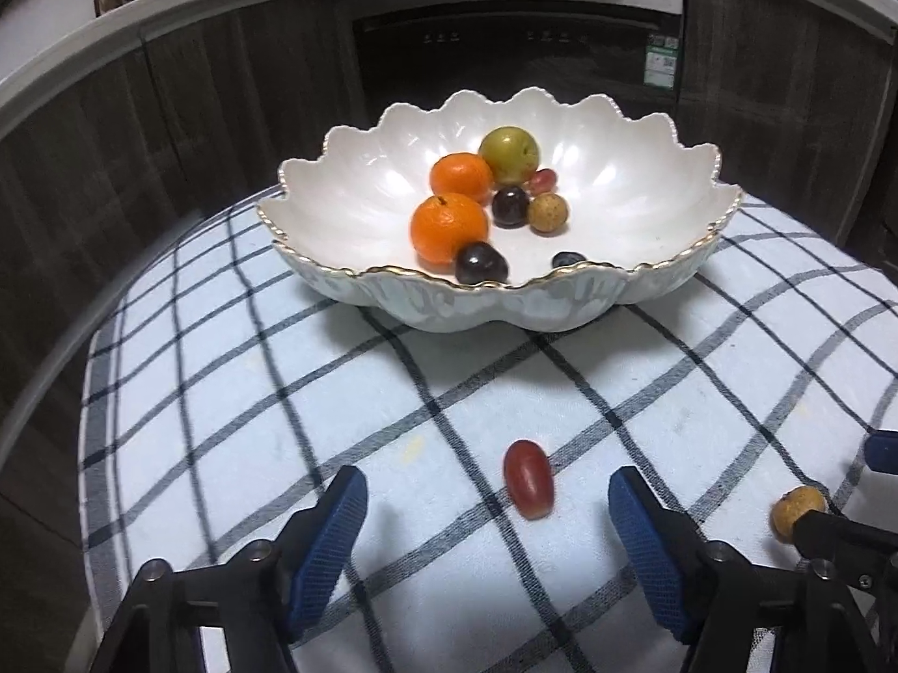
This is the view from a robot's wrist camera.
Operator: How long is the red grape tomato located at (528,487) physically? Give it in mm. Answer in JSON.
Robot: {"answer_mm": 30}
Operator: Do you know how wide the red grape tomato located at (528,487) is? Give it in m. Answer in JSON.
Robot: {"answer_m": 0.017}
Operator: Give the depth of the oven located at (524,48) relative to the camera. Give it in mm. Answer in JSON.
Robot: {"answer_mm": 474}
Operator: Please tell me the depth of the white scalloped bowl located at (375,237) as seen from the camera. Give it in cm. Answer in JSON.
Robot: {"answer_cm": 25.3}
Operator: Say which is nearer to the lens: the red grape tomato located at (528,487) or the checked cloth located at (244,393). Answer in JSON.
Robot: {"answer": "red grape tomato"}
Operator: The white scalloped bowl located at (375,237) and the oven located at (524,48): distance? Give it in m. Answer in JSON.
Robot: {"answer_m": 0.484}
